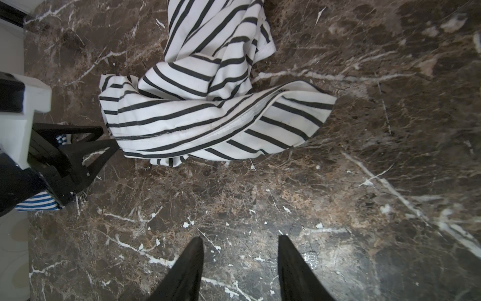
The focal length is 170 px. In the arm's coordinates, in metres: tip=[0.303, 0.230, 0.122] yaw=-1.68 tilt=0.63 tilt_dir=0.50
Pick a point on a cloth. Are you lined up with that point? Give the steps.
Cloth: pixel (189, 110)
Going straight down, the gripper lands at: (277, 200)
Error right in the picture ≈ -0.089 m
Error up in the picture ≈ 0.096 m
Picture right, in the arm's axes = (cos(yaw), sin(yaw)) = (cos(-1.68), sin(-1.68)) = (-0.109, -0.994)
Picture up, in the arm's axes = (-sin(yaw), cos(yaw)) = (0.994, -0.109)
Move = error right · picture right + error up · picture up = -0.089 · (-0.109, -0.994) + 0.096 · (0.994, -0.109) = (0.105, 0.078) m
Target = tip + move = (0.303, 0.230) + (0.105, 0.078) = (0.408, 0.308) m
Length of the move = √(0.105² + 0.078²) = 0.131 m
Lined up (within 0.02 m)? 0.131 ≥ 0.02, so no
